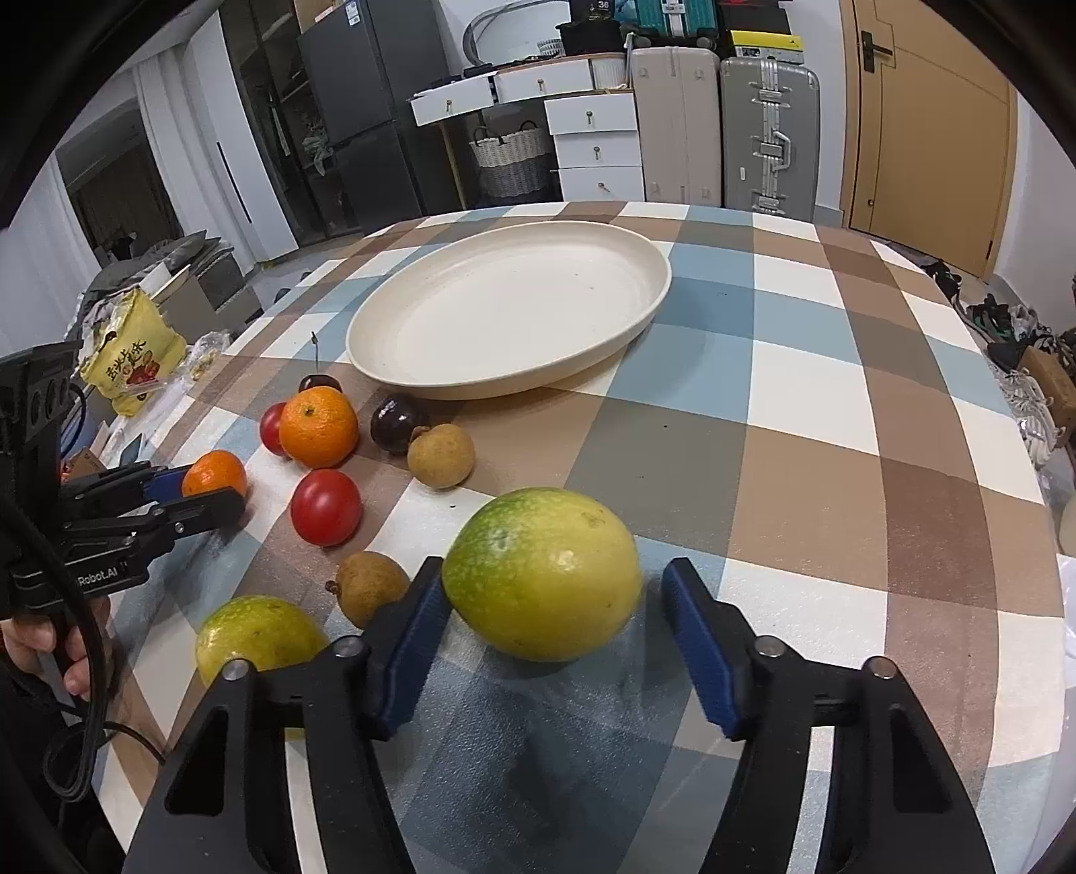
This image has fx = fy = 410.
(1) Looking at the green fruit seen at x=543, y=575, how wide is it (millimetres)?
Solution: approximately 56 millimetres
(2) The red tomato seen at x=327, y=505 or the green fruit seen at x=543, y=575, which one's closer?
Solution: the green fruit
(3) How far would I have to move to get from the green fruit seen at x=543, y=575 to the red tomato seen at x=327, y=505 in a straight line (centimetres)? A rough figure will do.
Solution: approximately 13 centimetres
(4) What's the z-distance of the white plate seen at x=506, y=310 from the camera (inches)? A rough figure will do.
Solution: approximately 12 inches
